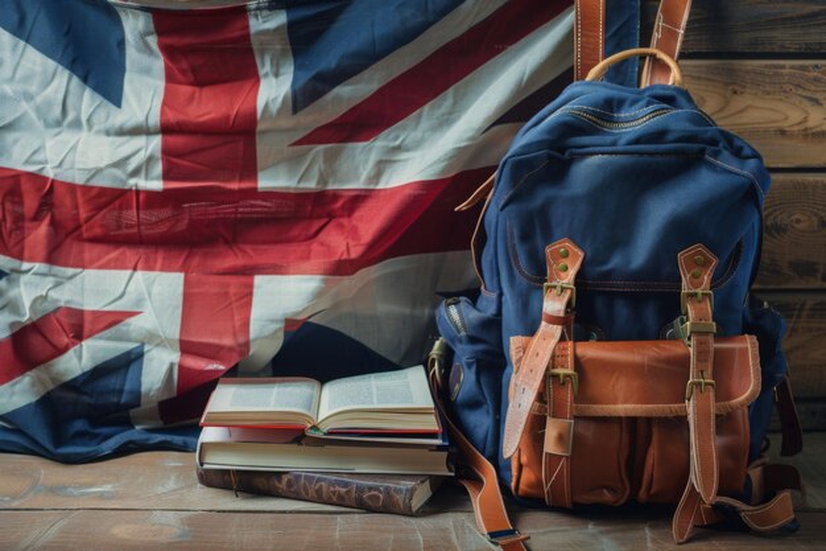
dist the blue canvas backpack at pixel column 623, row 275 to the open book at pixel column 327, row 403:
0.32 metres
the blue canvas backpack at pixel column 623, row 275 vs the point at column 306, row 296 nearer:
the blue canvas backpack at pixel column 623, row 275
the hardcover book at pixel column 313, row 453 z-depth:
1.29 metres
Euclidean the hardcover book at pixel column 313, row 453–the point at column 306, row 296:
0.21 metres
the open book at pixel column 327, row 403 camera distance:
1.31 metres
the point at column 606, row 131–the point at column 469, row 320 distance:
0.23 metres
